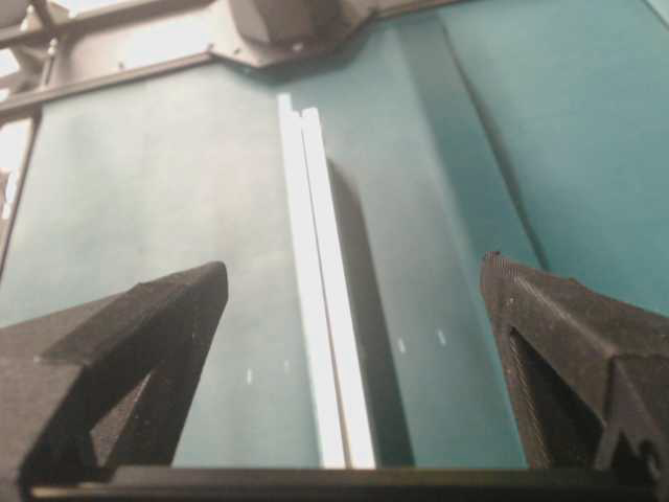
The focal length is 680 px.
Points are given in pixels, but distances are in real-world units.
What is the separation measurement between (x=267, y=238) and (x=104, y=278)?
0.135 m

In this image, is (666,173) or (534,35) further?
(534,35)

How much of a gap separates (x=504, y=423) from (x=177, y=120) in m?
0.414

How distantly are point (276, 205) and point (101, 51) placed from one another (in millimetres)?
322

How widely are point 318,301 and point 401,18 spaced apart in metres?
0.341

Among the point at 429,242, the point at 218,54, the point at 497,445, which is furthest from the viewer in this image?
the point at 218,54

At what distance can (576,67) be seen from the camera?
0.590 metres

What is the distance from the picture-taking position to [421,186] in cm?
54.0

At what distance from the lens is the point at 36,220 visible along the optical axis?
60.2 centimetres

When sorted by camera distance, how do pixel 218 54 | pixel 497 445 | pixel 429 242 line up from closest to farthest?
pixel 497 445, pixel 429 242, pixel 218 54

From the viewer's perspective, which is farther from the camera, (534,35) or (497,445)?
(534,35)

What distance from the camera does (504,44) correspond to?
0.624 metres

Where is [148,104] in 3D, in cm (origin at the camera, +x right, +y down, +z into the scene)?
(-17.9, -15.5, 67.1)

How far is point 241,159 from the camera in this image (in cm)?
60.3

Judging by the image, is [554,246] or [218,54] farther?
[218,54]

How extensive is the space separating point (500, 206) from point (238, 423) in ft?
0.814

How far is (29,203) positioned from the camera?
0.618m

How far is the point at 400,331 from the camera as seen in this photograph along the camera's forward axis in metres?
0.474

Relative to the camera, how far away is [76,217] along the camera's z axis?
1.950 feet

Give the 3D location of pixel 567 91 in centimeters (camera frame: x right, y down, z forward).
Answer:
(20.0, -14.3, 57.3)

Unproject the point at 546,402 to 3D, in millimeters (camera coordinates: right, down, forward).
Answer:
(42, 27, 132)

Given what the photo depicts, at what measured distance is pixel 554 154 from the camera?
535mm

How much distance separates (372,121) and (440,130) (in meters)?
0.061
